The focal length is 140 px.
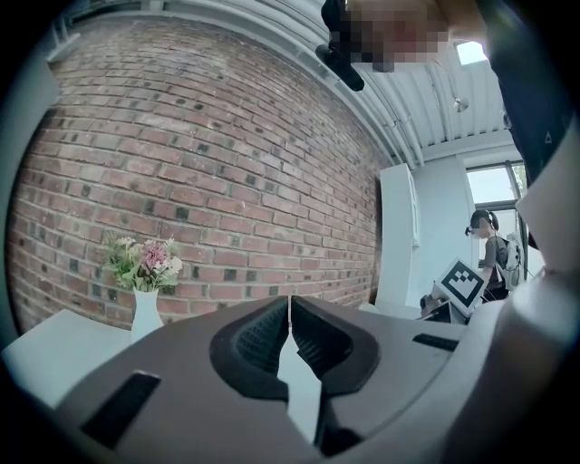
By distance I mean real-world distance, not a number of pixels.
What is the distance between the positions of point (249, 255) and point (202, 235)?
181 millimetres

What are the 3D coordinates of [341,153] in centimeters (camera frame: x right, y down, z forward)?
(36.8, -57.0, 91.2)

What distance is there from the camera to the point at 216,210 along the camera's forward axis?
43.7 centimetres

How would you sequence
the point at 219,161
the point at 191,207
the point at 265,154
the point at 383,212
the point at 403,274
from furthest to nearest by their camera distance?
the point at 383,212 → the point at 403,274 → the point at 265,154 → the point at 219,161 → the point at 191,207

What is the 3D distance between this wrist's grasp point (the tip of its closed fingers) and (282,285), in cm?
50.3

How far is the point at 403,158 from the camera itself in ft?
5.397

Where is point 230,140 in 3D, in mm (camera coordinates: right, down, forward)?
(-244, -361, 465)

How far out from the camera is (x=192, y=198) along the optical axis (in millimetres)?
391

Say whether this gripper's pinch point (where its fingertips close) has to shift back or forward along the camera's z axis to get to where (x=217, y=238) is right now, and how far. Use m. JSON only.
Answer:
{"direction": "forward", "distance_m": 0.324}

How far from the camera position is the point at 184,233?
374mm

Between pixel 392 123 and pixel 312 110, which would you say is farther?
pixel 392 123

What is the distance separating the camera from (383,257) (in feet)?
3.512

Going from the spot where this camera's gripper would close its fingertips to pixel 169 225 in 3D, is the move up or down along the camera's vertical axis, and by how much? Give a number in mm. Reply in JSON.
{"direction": "up", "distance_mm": 69}

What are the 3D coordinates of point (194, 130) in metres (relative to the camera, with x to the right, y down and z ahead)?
(-0.365, -0.376, 0.382)

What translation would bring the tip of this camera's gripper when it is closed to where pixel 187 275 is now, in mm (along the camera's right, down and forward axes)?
(-346, 96, 259)

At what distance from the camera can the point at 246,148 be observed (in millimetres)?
502

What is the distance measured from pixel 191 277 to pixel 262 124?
2.304 ft

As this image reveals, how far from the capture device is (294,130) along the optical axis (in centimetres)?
65.8

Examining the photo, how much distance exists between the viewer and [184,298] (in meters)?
0.356

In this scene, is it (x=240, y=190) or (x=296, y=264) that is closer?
(x=240, y=190)

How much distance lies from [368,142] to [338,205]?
3.653 ft

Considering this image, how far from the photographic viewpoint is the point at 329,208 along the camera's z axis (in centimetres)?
78.4

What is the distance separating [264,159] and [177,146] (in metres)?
0.344

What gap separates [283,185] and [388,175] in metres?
1.171

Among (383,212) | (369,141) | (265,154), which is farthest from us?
(369,141)

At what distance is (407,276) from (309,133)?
49.76 inches

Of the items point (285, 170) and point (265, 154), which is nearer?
point (265, 154)
